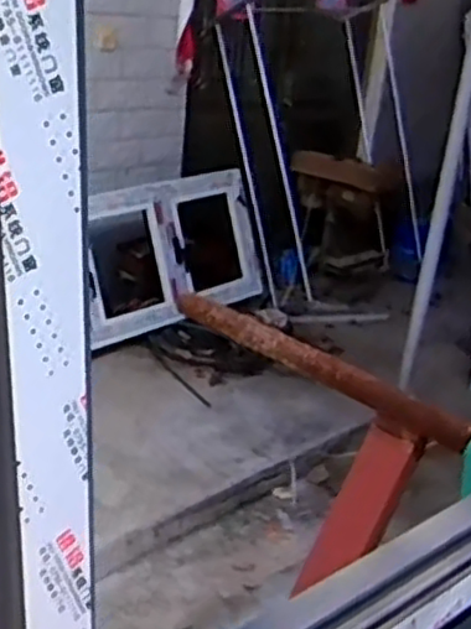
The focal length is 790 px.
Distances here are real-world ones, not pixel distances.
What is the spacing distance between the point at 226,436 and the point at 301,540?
528mm

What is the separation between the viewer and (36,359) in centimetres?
28.3

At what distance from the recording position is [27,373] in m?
0.28

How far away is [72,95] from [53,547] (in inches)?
6.92

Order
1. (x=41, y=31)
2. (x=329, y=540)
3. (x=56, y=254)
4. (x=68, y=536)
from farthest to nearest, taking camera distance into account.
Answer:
(x=329, y=540) → (x=68, y=536) → (x=56, y=254) → (x=41, y=31)

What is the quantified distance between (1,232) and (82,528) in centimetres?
13.1

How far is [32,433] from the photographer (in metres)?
0.29

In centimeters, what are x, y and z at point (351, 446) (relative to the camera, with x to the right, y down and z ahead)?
(42.2, 48.2, 288.7)

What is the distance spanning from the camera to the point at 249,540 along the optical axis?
2.56m

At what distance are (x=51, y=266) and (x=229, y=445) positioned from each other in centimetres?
262.4

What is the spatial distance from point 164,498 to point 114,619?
428 mm

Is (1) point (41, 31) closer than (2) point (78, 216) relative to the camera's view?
Yes

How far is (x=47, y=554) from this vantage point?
31.3 centimetres

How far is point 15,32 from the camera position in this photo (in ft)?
0.80

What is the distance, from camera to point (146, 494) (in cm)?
244.1

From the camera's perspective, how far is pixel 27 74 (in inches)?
9.88

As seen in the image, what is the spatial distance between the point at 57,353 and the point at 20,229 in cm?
5.0

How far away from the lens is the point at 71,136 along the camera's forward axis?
0.27 meters

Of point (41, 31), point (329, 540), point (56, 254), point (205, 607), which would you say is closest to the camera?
point (41, 31)

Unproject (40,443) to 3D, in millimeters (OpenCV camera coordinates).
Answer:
(-74, 49, 295)

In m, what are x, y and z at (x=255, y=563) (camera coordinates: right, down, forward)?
(0.062, 0.768, 2.411)

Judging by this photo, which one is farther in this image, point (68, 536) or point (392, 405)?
point (392, 405)

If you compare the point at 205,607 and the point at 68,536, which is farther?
the point at 205,607
